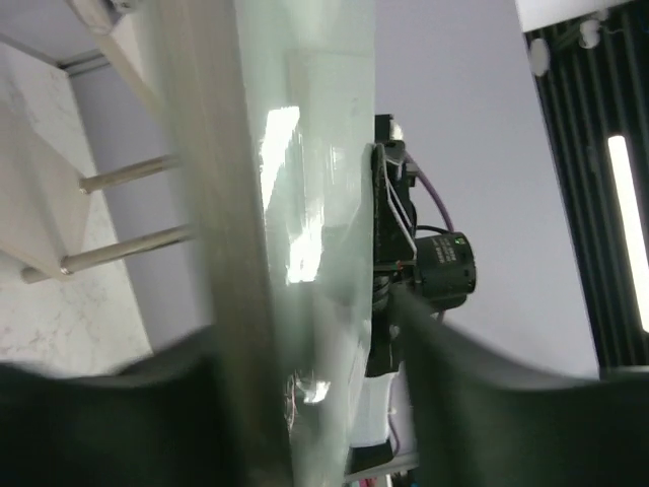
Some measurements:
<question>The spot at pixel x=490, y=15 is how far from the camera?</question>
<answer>0.81 m</answer>
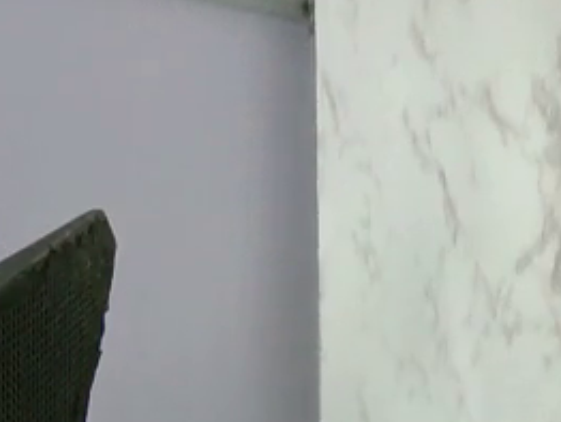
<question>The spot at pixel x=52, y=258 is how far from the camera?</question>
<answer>0.13 m</answer>
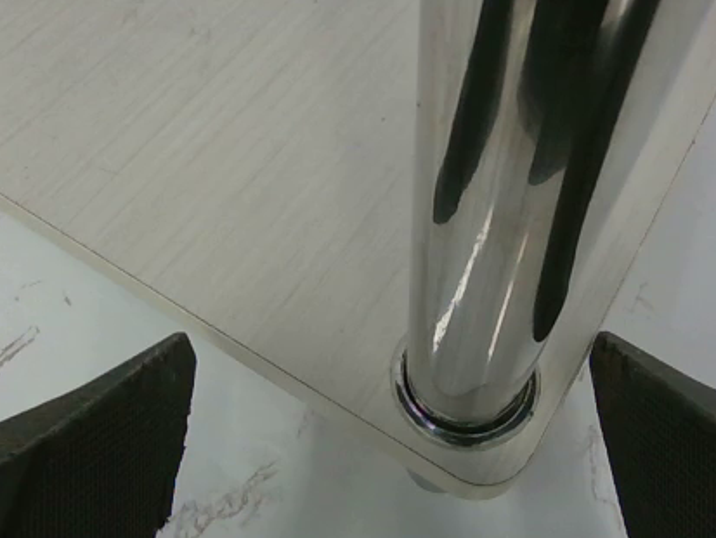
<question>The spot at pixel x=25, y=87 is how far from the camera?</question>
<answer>0.19 m</answer>
